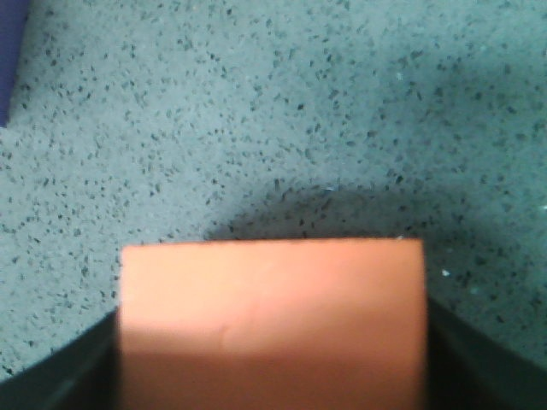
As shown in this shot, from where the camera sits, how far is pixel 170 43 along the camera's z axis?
157 mm

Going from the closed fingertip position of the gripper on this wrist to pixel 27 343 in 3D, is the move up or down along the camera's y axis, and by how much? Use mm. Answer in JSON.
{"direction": "down", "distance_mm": 21}

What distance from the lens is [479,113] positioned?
5.39 inches

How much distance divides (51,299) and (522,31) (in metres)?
0.186

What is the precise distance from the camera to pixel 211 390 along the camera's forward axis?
7.8 centimetres

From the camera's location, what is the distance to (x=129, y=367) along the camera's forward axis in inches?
2.90

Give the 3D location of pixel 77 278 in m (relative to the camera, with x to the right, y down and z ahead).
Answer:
(-0.072, 0.030, 0.152)

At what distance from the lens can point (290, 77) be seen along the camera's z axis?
0.148 meters

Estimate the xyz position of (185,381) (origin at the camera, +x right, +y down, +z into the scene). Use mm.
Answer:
(-17, 35, 79)

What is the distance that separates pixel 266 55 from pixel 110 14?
0.064 metres

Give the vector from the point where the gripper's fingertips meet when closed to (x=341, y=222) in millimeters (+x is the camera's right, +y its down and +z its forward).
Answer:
(21, -23, 22)

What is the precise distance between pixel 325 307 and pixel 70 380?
0.146ft

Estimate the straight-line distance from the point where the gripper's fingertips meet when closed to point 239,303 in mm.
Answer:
40

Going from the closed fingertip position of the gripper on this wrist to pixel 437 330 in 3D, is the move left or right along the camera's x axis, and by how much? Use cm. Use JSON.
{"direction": "right", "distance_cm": 3.1}

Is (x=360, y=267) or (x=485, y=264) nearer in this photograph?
(x=360, y=267)

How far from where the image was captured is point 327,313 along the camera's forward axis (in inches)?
3.04

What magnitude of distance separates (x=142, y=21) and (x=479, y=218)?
0.138 meters

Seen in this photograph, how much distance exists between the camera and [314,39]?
148 millimetres

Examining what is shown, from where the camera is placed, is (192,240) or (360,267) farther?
(192,240)

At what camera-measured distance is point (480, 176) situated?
0.135 metres

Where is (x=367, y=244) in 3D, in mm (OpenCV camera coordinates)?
(17, 9, 80)

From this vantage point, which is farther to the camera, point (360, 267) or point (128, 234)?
point (128, 234)

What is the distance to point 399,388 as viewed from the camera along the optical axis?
77 mm

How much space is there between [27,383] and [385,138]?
0.116 metres

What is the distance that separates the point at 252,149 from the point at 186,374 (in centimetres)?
8.5
